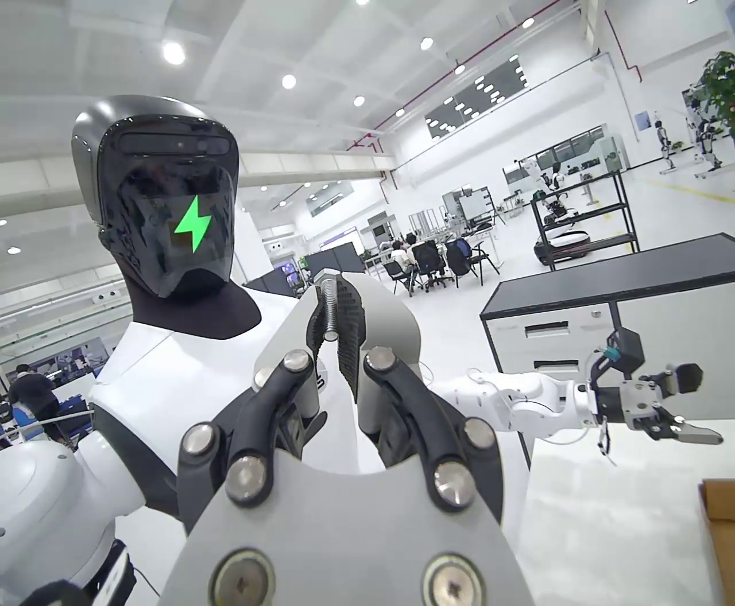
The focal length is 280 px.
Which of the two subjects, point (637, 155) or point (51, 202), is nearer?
point (51, 202)

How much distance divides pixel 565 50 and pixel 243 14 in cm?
555.8

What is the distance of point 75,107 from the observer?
2956mm

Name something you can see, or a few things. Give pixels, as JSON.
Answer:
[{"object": "threaded bolt", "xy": [329, 311]}]

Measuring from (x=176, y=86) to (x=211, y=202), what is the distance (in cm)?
455.9

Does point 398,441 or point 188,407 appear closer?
point 398,441

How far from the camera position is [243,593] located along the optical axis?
43 millimetres

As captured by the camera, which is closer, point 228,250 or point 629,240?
point 228,250

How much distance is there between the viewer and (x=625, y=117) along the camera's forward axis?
422.8 centimetres

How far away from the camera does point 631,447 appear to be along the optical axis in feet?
1.679

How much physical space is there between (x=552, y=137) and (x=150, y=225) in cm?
691.2

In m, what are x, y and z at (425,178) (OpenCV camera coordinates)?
(1.809, -2.830, 6.638)

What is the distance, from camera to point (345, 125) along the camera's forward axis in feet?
19.398

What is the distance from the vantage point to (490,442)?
2.64 inches

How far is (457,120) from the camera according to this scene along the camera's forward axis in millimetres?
5973

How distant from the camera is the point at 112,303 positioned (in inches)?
197.98

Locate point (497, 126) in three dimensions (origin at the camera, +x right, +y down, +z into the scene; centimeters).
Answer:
(308.1, -351.8, 552.8)

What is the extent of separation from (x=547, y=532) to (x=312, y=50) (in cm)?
521.7
